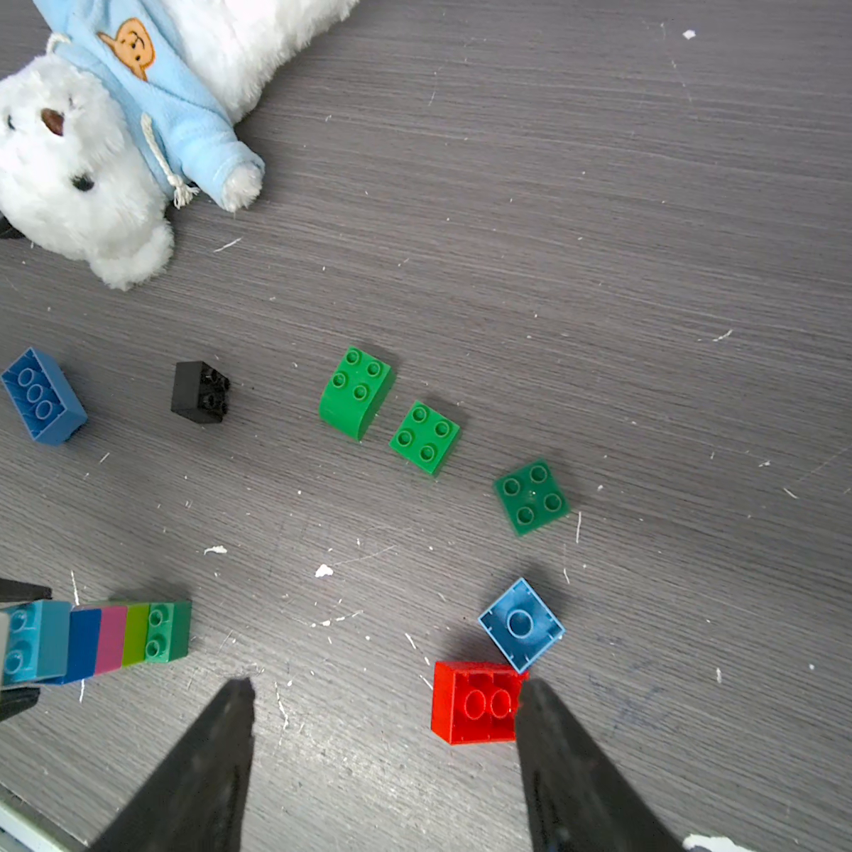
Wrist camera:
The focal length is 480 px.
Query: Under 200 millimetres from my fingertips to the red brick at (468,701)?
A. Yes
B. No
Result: A
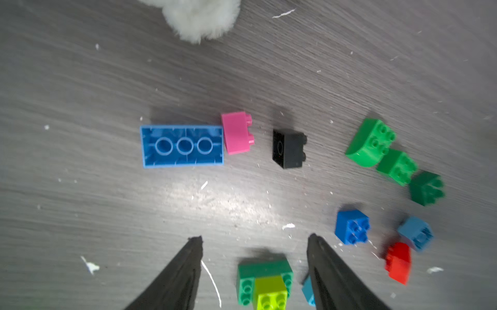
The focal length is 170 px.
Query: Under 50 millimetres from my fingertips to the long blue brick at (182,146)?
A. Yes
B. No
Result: B
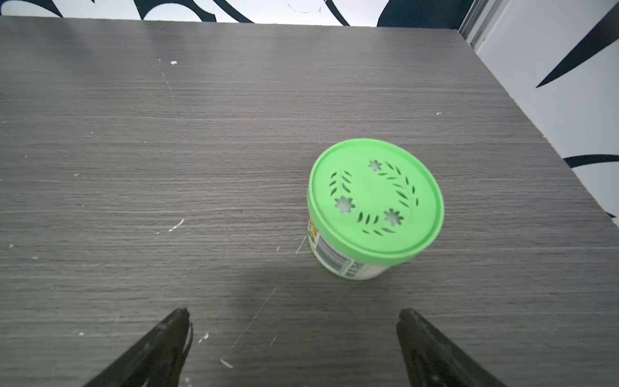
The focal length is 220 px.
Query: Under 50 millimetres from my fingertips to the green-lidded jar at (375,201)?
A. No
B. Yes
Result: A
